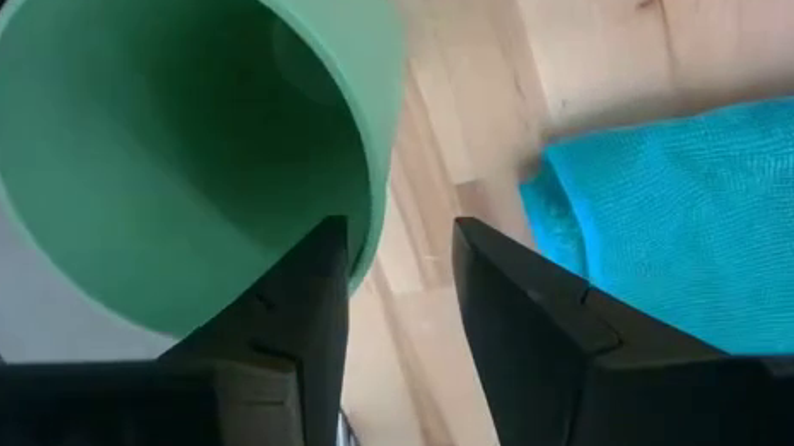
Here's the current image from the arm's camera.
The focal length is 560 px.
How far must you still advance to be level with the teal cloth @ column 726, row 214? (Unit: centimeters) 6.7 cm from the fingertips.
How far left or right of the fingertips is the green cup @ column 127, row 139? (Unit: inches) Something like 2.7 in left.
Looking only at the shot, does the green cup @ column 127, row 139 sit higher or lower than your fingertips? The green cup @ column 127, row 139 is higher in the shot.
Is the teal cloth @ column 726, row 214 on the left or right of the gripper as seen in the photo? Right, I think.
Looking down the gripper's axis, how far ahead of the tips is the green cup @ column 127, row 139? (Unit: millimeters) 34 mm or so.
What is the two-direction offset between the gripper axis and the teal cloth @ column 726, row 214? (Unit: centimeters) It's 10.9 cm right and 2.9 cm down in the gripper's frame.
